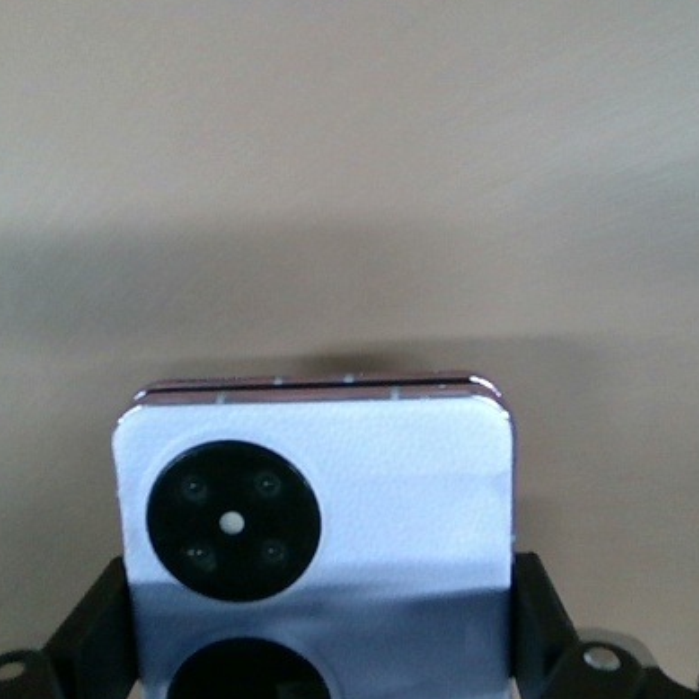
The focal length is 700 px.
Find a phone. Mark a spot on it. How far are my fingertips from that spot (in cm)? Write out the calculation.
Where the fingertips would meet: pixel (327, 574), depth ≈ 16.4 cm
Phone: pixel (318, 523), depth ≈ 13.0 cm
Forward = object depth − fingertip depth = 13.0 − 16.4 = -3.4 cm
Right of the fingertips ≈ 0.1 cm
Down from the fingertips ≈ -2.2 cm
Distance = √(forward² + right² + down²) = √((-3.4)² + 0.1² + (-2.2)²) = 4.1 cm
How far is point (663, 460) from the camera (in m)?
0.181
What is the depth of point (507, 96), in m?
0.169
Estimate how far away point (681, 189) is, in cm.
17.0
